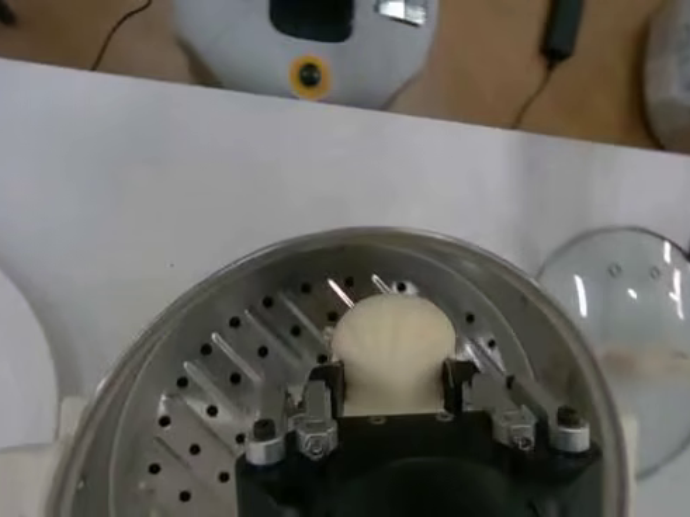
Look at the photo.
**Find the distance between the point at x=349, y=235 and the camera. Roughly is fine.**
0.23 m

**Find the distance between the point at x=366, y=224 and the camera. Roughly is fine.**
0.46 m

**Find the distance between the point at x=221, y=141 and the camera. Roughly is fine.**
0.43 m

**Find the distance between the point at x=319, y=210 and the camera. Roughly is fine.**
0.45 m

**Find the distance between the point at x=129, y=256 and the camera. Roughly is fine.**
0.42 m

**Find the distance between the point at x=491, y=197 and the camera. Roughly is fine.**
0.48 m

